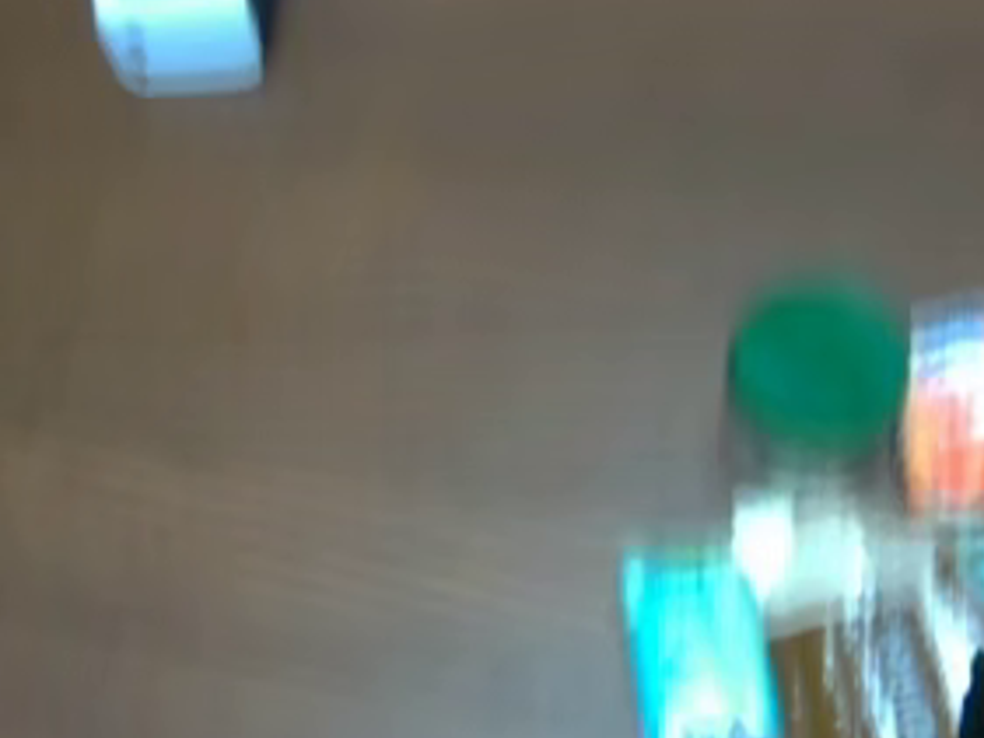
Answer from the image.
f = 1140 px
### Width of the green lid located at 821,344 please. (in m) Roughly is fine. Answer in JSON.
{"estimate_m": 0.06}

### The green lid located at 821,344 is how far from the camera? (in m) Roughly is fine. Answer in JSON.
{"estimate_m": 0.42}

